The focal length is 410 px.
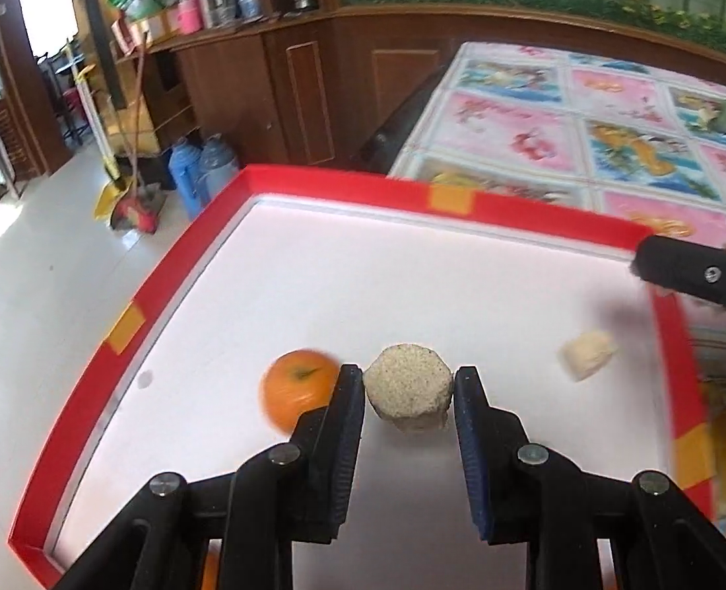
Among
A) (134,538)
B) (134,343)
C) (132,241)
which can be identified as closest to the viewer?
(134,538)

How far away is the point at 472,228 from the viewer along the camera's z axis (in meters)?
0.231

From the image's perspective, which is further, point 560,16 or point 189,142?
point 189,142

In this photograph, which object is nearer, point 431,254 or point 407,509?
point 407,509

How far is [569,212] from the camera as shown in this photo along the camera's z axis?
204 millimetres

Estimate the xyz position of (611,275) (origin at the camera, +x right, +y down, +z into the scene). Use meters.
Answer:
(0.142, -0.010, 0.202)

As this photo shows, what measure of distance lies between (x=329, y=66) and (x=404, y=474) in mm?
1430

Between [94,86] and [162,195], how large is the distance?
2.366 ft

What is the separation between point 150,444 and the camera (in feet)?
0.517

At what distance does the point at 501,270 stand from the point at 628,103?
0.371 meters

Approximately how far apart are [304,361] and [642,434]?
0.147 m

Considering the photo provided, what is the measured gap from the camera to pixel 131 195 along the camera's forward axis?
1707mm

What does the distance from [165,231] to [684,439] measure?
1863 millimetres

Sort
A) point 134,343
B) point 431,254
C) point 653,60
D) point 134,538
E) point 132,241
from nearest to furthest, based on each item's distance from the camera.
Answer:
1. point 134,538
2. point 134,343
3. point 431,254
4. point 653,60
5. point 132,241

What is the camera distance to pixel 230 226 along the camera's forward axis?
247mm

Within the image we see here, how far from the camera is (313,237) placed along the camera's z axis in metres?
0.239

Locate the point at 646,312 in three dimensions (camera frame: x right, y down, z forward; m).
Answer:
(0.152, 0.011, 0.182)

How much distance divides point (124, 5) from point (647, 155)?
184.7cm

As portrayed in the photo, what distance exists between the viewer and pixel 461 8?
3.240ft

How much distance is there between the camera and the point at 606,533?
6.1cm

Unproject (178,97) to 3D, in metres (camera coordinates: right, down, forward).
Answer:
(-0.951, -0.957, 1.718)

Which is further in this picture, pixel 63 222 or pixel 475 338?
pixel 63 222

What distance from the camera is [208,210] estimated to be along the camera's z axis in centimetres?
22.5
